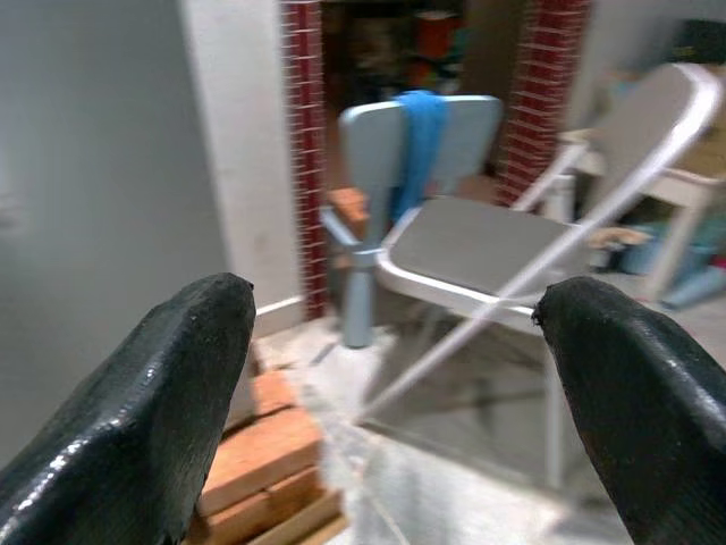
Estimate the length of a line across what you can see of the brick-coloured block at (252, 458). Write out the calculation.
True size ≈ 10.4 cm
Endpoints: (239, 431), (267, 486)
Size in pixels = √((267 − 239)² + (486 − 431)²) = 62 px
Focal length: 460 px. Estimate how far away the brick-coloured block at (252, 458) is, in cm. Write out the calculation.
Distance from the camera = focal length × true size ÷ size in pixels = 460 × 10.4 ÷ 62 = 77.2 cm
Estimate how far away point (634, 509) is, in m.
0.071
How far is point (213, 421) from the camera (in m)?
0.082
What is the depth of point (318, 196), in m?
1.138
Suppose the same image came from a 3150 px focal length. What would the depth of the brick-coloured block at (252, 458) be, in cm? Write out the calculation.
Distance from the camera = focal length × true size ÷ size in pixels = 3150 × 10.4 ÷ 62 = 528.4 cm
